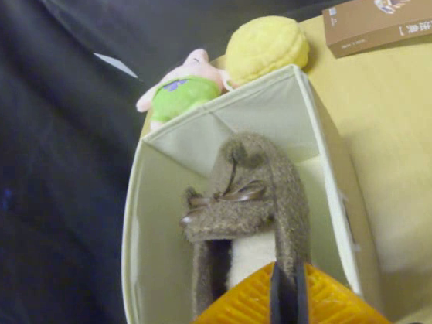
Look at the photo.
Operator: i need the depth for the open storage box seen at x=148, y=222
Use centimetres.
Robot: 26.3 cm
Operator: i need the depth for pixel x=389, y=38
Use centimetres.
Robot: 31.1 cm
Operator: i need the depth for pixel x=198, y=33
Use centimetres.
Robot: 75.8 cm
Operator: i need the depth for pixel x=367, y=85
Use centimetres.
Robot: 33.3 cm
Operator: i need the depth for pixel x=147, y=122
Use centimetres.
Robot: 74.8 cm
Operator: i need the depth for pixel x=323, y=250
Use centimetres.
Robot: 24.8 cm
